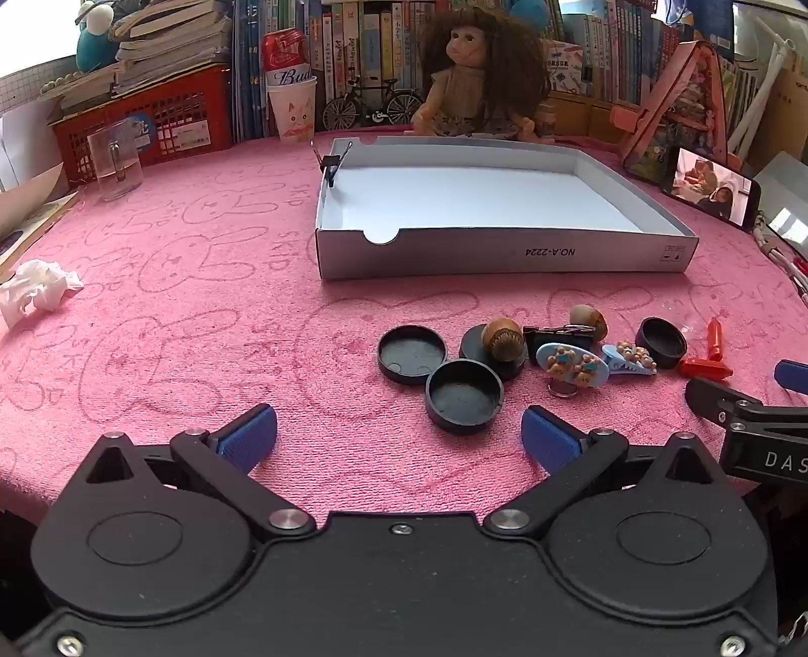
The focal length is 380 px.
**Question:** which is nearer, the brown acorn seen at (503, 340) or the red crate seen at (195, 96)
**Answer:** The brown acorn, by the look of it.

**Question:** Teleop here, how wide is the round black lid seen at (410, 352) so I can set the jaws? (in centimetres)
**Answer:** I'd put it at 3.3 cm.

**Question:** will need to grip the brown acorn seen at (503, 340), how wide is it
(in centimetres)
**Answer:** Approximately 2.0 cm.

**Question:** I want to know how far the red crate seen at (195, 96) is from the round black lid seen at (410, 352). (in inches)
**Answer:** My estimate is 22.6 in.

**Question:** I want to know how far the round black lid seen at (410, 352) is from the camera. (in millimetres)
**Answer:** Looks like 184 mm.

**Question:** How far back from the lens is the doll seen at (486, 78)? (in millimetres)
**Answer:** Somewhere near 450 mm.

